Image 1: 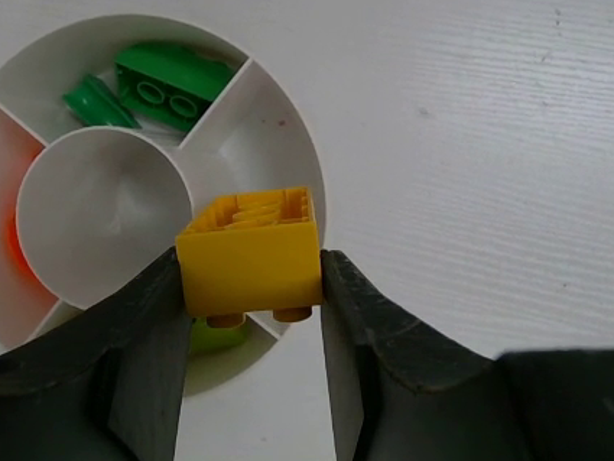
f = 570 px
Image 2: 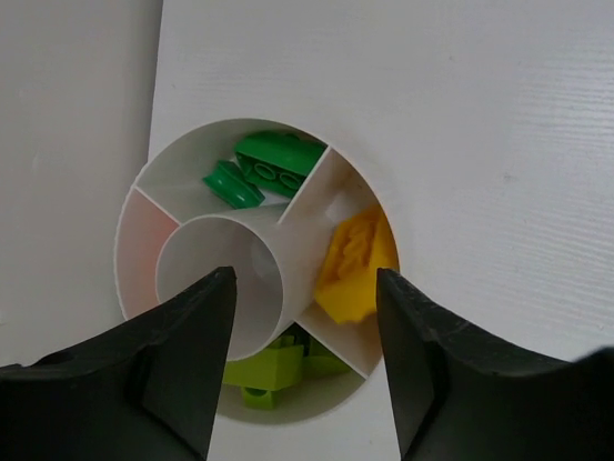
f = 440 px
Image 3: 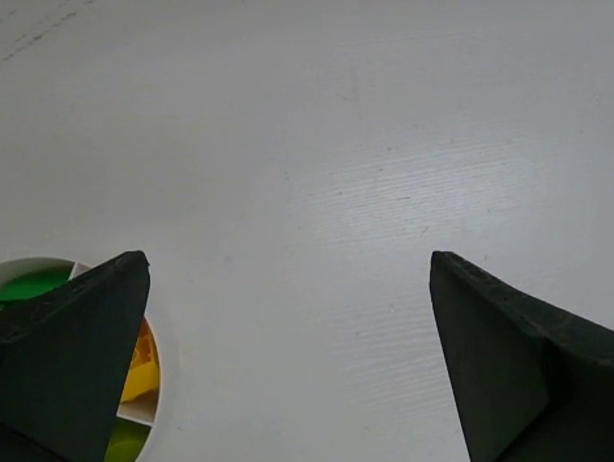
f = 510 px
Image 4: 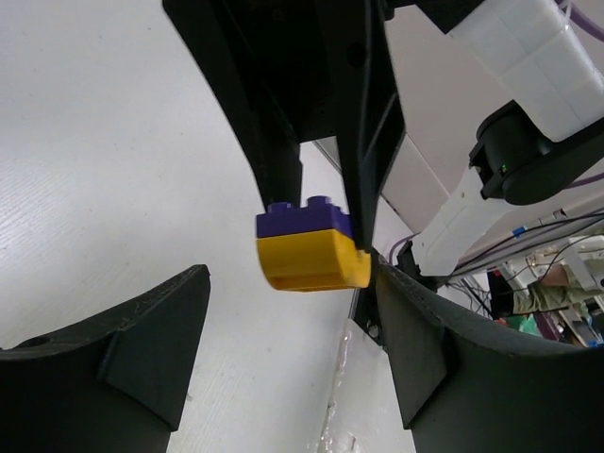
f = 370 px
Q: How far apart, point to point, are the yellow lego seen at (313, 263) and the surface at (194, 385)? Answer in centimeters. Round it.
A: ~29 cm
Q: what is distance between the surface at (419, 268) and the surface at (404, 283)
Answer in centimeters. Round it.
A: ~47 cm
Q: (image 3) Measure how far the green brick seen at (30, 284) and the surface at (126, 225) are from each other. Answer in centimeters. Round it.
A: ~9 cm
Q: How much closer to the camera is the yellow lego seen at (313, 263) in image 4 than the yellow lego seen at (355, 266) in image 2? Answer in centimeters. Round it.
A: 7 cm
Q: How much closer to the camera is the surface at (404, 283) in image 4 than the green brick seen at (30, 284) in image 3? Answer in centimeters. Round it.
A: 21 cm
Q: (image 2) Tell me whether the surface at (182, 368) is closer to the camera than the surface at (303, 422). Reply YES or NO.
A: YES
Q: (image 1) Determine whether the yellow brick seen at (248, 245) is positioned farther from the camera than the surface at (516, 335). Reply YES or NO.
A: NO
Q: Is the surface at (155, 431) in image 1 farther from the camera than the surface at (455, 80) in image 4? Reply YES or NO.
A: NO
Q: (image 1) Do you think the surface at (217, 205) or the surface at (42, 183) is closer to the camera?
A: The surface at (217, 205)
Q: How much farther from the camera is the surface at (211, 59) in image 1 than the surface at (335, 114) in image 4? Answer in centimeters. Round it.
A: 9 cm
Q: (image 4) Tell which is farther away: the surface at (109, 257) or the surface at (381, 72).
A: The surface at (109, 257)
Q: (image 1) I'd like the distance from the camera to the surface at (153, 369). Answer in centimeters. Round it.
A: ~10 cm
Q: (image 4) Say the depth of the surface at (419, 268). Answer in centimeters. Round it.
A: ~56 cm
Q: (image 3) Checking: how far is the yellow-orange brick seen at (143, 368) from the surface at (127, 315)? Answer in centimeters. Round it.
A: ~18 cm
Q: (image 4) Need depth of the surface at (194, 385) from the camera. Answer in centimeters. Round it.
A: ~36 cm
